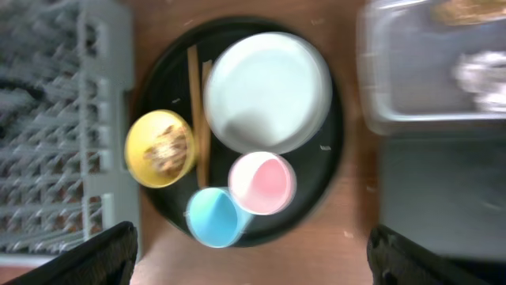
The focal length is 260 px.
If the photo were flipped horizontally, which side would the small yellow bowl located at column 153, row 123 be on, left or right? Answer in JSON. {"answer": "right"}
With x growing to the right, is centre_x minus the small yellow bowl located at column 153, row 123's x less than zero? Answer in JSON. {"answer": "no"}
